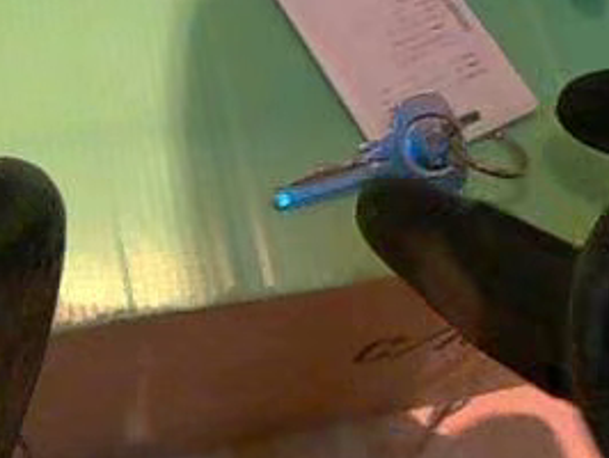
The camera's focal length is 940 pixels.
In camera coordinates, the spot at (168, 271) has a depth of 0.21 m.
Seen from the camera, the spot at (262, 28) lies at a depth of 0.24 m.
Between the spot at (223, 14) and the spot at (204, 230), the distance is 0.06 m.
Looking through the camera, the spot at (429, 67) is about 0.24 m away.
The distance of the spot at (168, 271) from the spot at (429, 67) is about 0.09 m.
